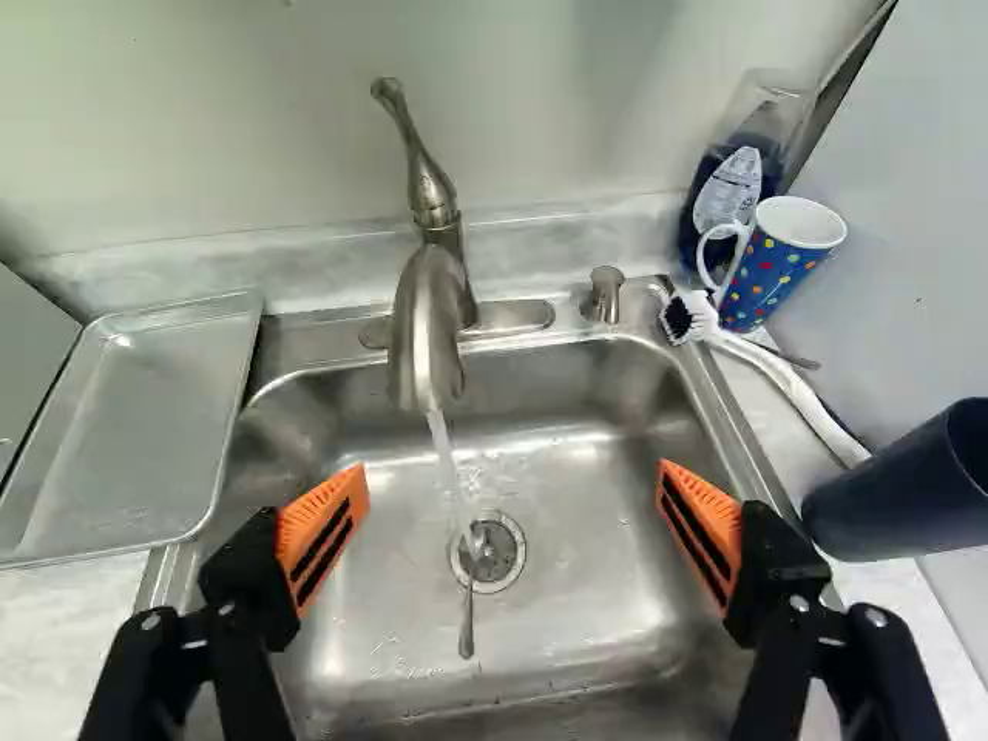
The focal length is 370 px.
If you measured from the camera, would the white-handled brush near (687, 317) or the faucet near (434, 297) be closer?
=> faucet
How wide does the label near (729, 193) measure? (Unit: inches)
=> 2.3
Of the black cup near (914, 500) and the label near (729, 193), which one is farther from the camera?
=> label
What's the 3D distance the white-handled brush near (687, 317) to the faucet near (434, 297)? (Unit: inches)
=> 13.0
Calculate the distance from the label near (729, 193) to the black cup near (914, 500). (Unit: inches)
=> 13.6
